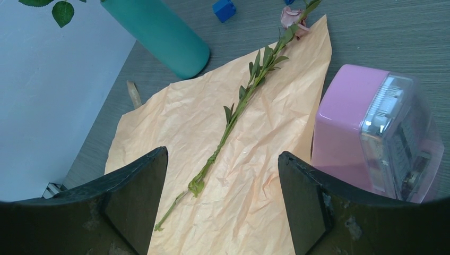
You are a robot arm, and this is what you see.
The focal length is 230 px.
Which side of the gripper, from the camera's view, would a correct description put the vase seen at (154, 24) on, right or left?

Left.

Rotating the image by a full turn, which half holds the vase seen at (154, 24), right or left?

Left.

